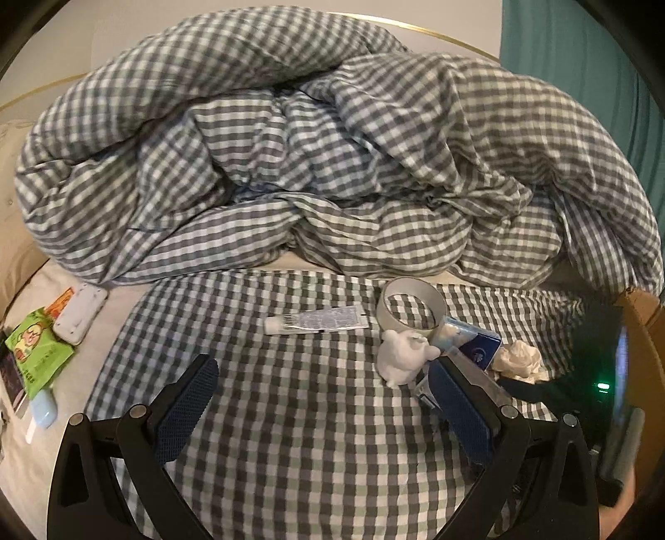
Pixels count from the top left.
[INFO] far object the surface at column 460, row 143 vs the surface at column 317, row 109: surface at column 317, row 109
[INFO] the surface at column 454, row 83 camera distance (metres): 0.194
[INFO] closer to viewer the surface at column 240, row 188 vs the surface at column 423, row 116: surface at column 423, row 116
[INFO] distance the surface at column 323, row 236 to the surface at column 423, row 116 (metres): 0.201
